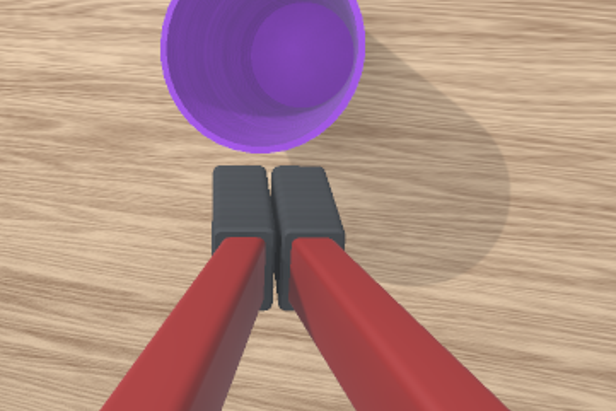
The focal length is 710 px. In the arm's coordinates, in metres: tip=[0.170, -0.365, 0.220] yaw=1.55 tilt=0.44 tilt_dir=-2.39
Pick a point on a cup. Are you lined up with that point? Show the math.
Cup: at (263, 46)
Spot straight below the gripper: (387, 124)
Offset right in the picture ≈ -0.068 m
Offset up in the picture ≈ 0.042 m
Picture right, in the arm's axes = (cos(yaw), sin(yaw)) = (cos(1.55), sin(1.55)) = (0.021, 1.000)
Picture up, in the arm's axes = (-sin(yaw), cos(yaw)) = (-1.000, 0.021)
Move = offset right * picture right + offset up * picture up = -0.068 * (0.021, 1.000) + 0.042 * (-1.000, 0.021) = (-0.043, -0.067) m
Goal = tip + move = (0.170, -0.365) + (-0.043, -0.067) = (0.127, -0.432) m
Length of the move = sqrt((-0.043)^2 + (-0.067)^2) = 0.080 m
Lined up (within 0.02 m)? 0.080 >= 0.02, so no
